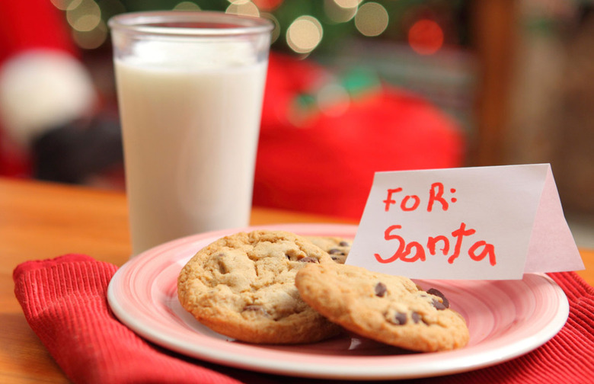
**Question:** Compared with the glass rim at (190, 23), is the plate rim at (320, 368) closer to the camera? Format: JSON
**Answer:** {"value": true}

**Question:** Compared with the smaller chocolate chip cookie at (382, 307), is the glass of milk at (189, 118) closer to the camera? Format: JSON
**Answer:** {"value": false}

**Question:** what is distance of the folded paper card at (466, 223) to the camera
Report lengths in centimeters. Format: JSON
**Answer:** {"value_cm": 44.3}

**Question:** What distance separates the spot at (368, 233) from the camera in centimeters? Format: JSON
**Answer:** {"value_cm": 45.5}

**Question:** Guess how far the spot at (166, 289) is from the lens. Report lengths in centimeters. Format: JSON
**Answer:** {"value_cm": 43.2}

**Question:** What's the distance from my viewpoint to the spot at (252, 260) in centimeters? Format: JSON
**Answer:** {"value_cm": 42.8}

